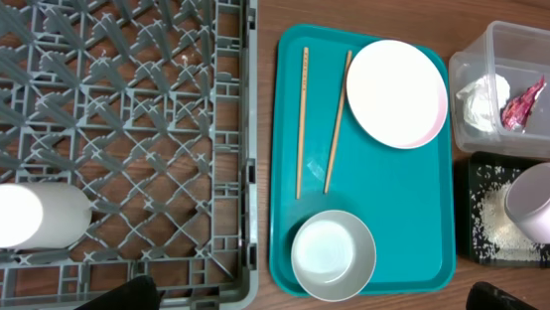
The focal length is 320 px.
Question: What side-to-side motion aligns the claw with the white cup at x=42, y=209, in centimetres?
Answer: Left: 25.3 centimetres

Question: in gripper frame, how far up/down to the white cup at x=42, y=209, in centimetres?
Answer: Down: 8.3 centimetres

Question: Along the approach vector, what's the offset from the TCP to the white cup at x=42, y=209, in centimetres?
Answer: Approximately 18.3 centimetres

